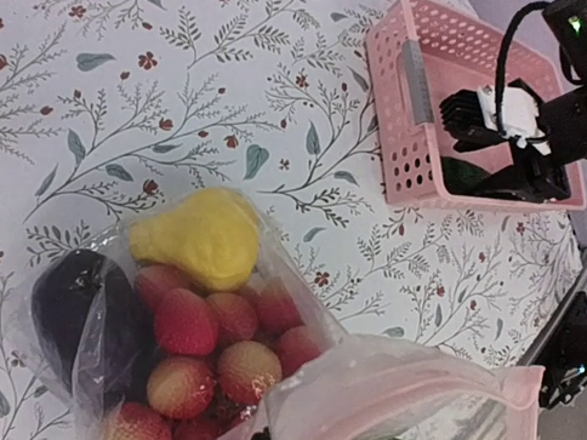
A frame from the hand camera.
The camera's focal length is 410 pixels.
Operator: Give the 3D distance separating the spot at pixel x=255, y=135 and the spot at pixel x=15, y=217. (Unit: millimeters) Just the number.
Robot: 203
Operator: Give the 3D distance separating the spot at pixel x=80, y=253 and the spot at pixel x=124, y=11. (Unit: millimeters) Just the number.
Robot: 214
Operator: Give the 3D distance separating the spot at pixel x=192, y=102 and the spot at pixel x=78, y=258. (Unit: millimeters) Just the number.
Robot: 157
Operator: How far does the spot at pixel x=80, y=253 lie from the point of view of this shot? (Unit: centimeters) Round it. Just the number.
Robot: 25
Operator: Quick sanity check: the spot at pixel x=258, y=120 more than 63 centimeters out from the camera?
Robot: No
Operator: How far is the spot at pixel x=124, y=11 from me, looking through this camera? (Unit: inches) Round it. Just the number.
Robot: 12
